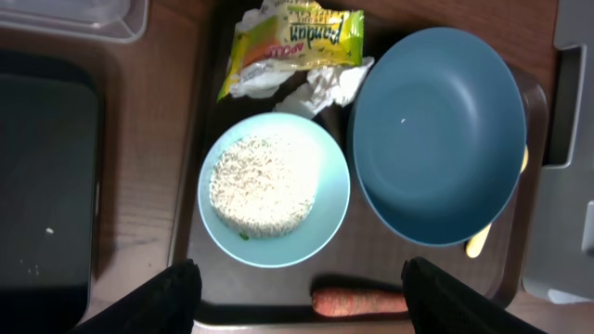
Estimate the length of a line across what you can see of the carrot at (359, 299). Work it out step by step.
Physical span ≈ 2.2 cm
Opposite edges: (359, 290), (359, 314)
Span in pixels = 314 - 290 = 24 px
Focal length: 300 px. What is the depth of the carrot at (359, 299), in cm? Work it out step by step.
Depth = focal length × physical span / span in pixels = 300 × 2.2 / 24 = 27.5 cm
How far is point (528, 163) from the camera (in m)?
0.372
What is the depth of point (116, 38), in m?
0.231
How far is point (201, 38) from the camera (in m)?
0.251
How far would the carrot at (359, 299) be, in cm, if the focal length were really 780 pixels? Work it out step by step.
Depth = focal length × physical span / span in pixels = 780 × 2.2 / 24 = 71.5 cm
